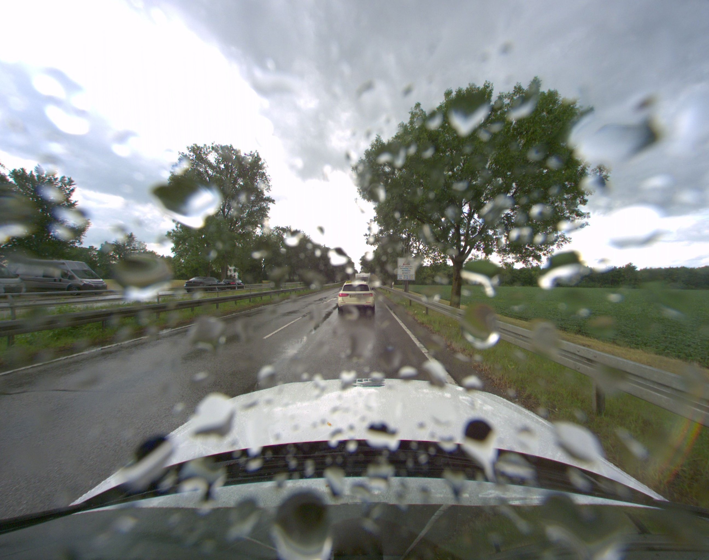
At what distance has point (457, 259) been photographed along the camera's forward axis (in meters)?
16.9

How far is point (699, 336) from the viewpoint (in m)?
12.1

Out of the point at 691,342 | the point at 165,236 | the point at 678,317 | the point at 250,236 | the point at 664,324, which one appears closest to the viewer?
the point at 691,342

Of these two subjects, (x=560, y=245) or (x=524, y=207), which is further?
(x=560, y=245)

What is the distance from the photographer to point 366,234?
1466 inches

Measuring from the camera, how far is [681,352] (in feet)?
31.8

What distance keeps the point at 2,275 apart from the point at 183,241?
18.6 meters

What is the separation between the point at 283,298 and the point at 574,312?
78.0ft

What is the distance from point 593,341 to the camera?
11.3m

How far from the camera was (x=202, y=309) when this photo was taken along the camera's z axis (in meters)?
13.0

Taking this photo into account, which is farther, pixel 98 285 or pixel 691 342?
pixel 98 285

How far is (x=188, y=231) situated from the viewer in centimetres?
3694

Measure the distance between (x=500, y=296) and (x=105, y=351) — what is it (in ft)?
153

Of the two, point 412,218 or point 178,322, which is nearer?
point 178,322

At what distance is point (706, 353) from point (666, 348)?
3.72ft

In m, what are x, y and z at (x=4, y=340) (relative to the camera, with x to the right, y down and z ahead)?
(-8.24, 1.43, 6.16)

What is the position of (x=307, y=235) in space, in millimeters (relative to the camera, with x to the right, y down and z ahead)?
(-12635, -10232, 64079)

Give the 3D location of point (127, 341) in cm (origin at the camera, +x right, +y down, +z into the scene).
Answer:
(-606, 163, 691)

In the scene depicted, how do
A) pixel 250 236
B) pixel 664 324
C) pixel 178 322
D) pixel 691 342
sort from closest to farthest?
pixel 178 322, pixel 691 342, pixel 664 324, pixel 250 236

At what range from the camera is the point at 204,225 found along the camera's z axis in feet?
126

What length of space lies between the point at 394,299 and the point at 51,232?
3639 cm

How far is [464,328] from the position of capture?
795 centimetres

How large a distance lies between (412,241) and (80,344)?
33.4 metres
